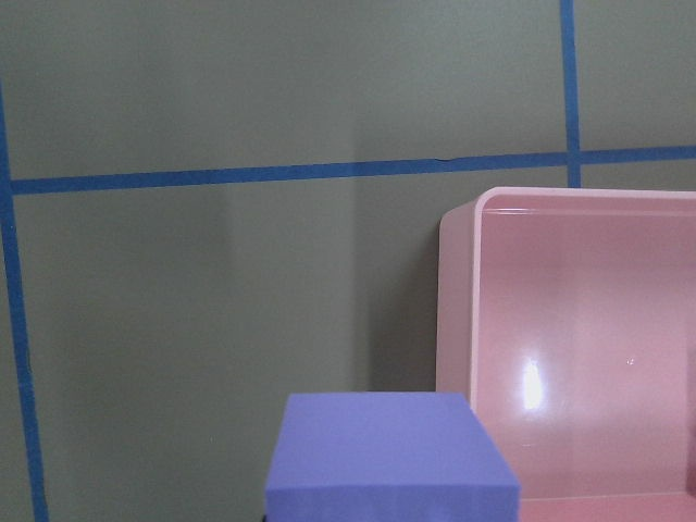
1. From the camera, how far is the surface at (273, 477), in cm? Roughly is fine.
11 cm
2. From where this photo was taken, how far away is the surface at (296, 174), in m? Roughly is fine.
0.36 m
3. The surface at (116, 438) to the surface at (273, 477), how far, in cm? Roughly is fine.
31 cm
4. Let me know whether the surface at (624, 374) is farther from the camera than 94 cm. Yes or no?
No
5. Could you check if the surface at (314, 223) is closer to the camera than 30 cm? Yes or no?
No
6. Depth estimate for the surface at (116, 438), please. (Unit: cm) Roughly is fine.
37 cm
